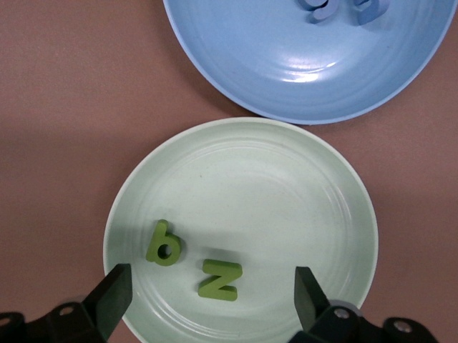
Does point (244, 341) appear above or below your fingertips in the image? Below.
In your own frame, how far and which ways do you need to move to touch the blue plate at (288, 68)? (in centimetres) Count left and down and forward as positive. (-5.2, -13.6, +5.0)
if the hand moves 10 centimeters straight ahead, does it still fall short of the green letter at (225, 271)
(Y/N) N.
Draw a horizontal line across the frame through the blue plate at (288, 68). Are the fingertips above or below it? Below.
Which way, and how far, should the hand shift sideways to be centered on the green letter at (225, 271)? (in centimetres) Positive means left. -0.6
